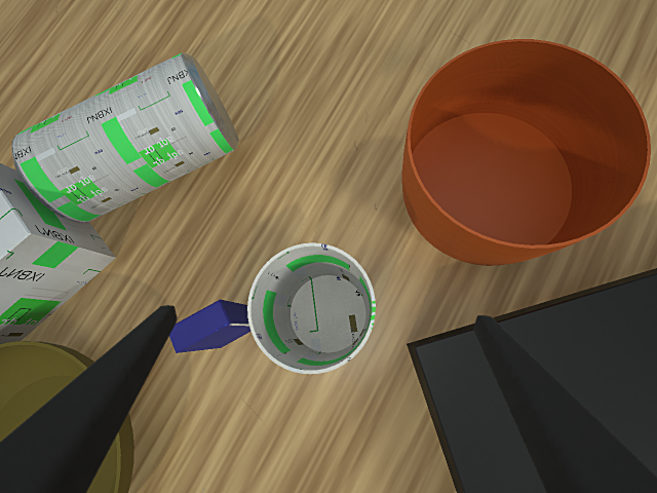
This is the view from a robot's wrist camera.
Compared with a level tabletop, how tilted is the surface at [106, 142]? 30°
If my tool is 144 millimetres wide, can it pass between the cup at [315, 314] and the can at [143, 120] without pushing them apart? No
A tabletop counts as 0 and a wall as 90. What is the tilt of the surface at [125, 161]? 54°
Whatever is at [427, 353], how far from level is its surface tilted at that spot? 0°
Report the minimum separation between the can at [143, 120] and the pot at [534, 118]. 110 millimetres
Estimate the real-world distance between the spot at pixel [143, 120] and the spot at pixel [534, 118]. 247 millimetres
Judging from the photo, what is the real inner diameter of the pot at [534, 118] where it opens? 112 millimetres
